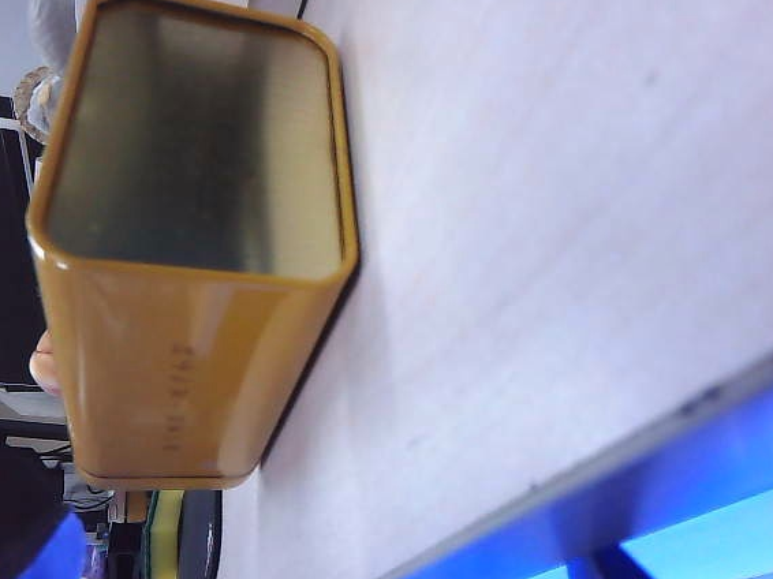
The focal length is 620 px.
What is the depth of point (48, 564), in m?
0.083
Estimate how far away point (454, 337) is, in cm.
8.3
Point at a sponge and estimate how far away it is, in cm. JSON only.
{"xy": [164, 541], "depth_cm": 63.7}
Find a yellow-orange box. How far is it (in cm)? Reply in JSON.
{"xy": [194, 231], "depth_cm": 11.8}
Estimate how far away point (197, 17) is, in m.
0.152
